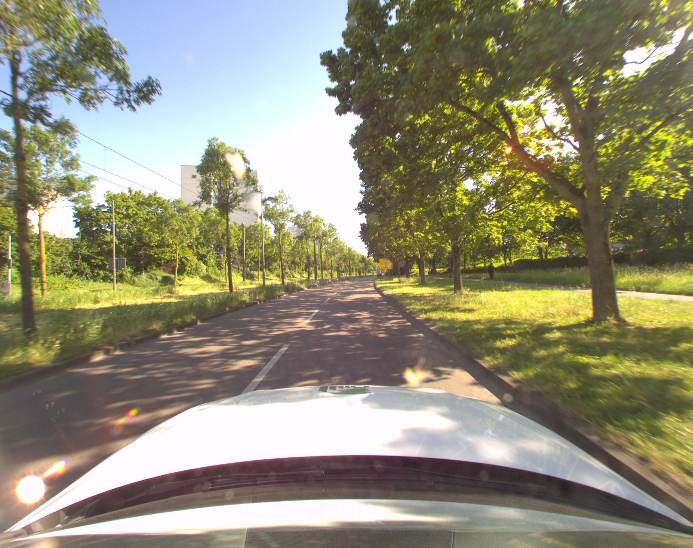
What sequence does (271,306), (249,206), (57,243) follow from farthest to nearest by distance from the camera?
(57,243), (249,206), (271,306)

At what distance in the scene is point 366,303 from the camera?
1475cm

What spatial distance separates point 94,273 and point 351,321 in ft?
130

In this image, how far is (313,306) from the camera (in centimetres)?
1356

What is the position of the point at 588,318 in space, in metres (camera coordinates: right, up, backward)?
(5.58, -1.00, -7.23)

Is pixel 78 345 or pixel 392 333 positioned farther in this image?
pixel 392 333

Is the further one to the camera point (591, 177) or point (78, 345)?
point (591, 177)

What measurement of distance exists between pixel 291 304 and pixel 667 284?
1673 cm

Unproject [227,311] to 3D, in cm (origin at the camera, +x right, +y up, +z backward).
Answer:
(-450, -140, -1150)

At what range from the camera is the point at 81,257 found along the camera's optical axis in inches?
1344

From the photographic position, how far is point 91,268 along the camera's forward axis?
35.0 meters

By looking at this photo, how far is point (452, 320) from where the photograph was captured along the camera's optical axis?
780cm

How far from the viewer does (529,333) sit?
630 cm

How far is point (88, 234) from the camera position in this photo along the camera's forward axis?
35.8m

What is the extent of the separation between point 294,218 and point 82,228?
3276 centimetres

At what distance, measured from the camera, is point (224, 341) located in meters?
6.82

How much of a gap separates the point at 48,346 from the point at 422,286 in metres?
21.9

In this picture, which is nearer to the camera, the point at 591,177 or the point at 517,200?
the point at 591,177

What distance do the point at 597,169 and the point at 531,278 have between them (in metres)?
20.2

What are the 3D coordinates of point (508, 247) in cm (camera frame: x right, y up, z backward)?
(2411, 386, -4637)

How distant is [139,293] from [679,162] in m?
24.8

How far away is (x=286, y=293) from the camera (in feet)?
69.2

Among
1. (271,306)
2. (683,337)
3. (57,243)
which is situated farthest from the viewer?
(57,243)
